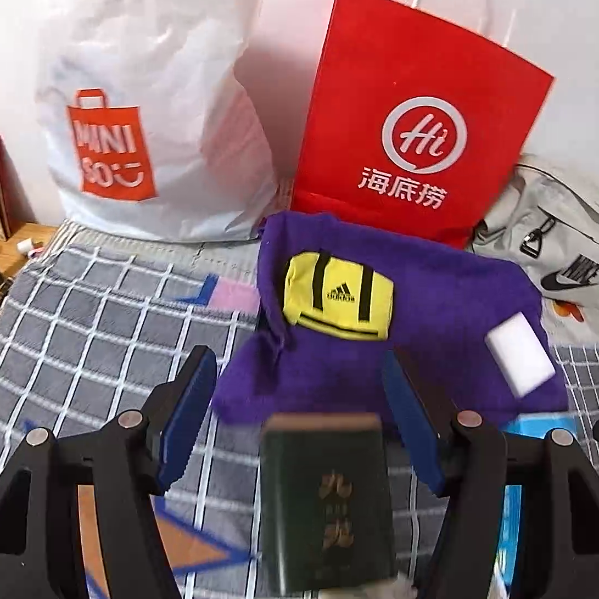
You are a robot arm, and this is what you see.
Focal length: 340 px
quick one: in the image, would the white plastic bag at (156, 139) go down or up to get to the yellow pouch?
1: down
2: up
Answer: 1
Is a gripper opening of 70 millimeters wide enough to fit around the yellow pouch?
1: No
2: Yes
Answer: 1
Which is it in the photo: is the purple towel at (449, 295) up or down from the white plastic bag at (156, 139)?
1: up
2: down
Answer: 2
